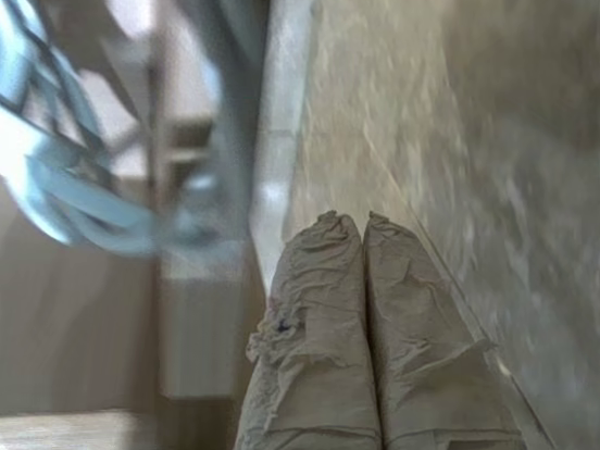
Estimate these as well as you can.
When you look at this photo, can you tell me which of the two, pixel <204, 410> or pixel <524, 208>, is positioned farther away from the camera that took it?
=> pixel <524, 208>
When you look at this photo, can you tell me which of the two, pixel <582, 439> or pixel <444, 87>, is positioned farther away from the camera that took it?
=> pixel <444, 87>
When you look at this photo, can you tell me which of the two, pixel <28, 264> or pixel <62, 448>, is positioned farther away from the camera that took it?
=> pixel <28, 264>
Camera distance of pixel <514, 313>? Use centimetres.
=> approximately 25.2 cm
